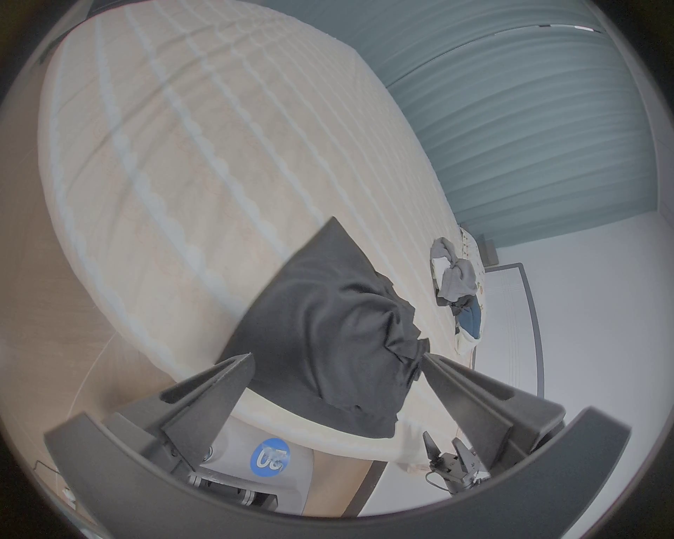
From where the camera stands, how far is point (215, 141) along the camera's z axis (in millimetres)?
149

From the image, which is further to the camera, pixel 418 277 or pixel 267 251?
pixel 418 277

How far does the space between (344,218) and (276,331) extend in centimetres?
19.0

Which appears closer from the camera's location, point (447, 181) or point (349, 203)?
point (349, 203)

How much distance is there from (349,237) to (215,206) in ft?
0.571

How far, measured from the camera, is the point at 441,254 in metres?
0.537

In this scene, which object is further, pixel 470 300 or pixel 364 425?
pixel 470 300

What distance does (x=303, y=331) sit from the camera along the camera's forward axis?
0.177 m

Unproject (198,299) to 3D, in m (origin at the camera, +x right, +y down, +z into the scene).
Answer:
(-0.110, 0.024, 0.125)

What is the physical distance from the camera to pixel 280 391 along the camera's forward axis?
0.496 ft

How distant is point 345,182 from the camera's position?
0.292m

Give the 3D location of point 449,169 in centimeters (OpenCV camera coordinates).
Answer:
(92.5, -81.3, 121.5)

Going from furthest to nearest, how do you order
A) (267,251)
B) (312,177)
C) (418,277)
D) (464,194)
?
(464,194)
(418,277)
(312,177)
(267,251)

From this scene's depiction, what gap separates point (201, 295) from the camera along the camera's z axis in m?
0.127

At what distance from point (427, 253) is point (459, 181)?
124.3 centimetres

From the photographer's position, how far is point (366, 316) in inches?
9.64

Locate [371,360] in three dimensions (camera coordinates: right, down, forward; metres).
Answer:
(0.051, 0.128, 0.238)

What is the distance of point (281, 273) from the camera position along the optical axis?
7.05 inches

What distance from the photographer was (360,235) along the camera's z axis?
0.293 m

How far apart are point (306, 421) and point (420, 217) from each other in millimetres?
591

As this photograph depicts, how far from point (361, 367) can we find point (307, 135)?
0.352 meters

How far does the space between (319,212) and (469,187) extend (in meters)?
1.627

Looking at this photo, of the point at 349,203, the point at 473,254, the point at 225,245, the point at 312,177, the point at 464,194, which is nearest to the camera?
the point at 225,245
